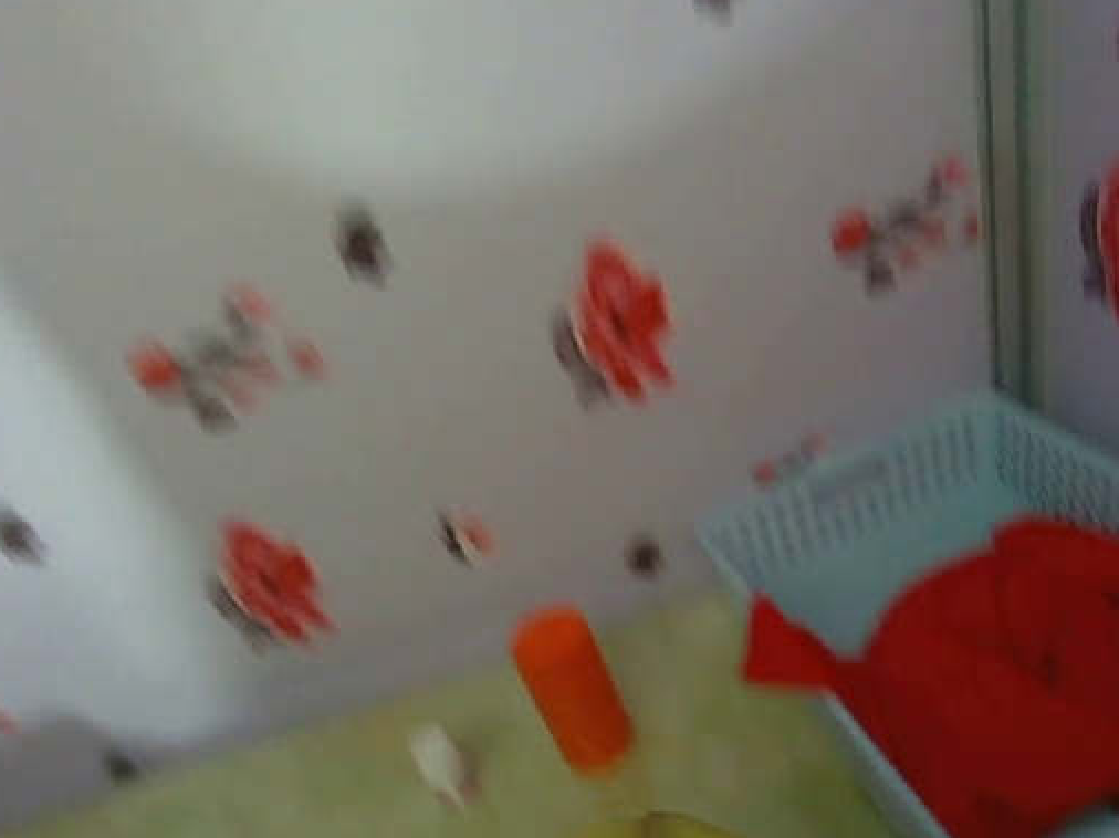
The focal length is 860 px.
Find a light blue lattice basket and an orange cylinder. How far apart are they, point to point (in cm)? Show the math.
Light blue lattice basket: pixel (837, 538), depth ≈ 66.2 cm
Orange cylinder: pixel (558, 655), depth ≈ 51.8 cm
Difference in the image plane ≈ 21.3 cm
Depth difference = 66.2 - 51.8 = 14.4 cm
Straight-line distance = √(difference in the image plane² + depth difference²) = √(21.3² + 14.4²) = 25.7 cm
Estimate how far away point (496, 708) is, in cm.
65.3
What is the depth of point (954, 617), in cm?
55.2
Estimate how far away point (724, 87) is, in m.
0.534
